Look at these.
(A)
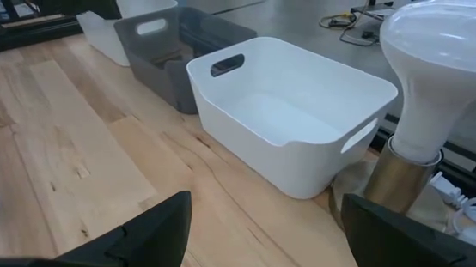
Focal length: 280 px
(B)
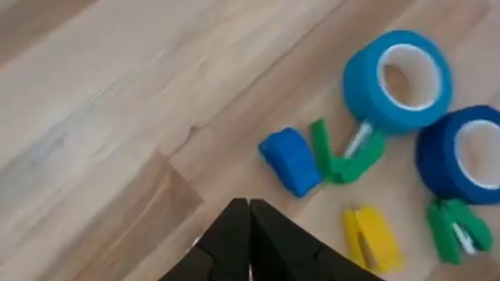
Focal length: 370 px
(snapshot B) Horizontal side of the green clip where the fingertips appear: left
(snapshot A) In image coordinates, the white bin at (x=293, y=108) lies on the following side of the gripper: right.
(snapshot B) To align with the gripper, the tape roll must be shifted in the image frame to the left.
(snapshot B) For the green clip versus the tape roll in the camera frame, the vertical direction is down.
